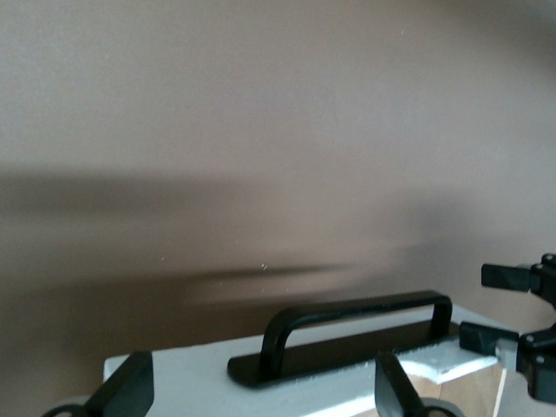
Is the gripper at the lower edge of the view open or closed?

Open

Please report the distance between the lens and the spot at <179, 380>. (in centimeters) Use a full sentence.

Looking through the camera, the spot at <179, 380> is about 20.7 cm away.

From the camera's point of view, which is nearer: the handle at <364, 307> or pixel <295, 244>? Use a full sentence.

Of the handle at <364, 307> and pixel <295, 244>, the one in front from the camera's view is the handle at <364, 307>.

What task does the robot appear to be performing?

The robot appears to be reaching for the black handle on the white object.

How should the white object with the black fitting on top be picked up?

It should be gripped firmly by the raised bar of its black handle and lifted steadily.

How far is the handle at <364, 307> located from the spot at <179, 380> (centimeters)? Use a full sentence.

The distance separating the handle at <364, 307> and the spot at <179, 380> is roughly 13.2 cm.

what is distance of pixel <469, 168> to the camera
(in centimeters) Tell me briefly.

The photo places pixel <469, 168> at a depth of 53.9 cm.

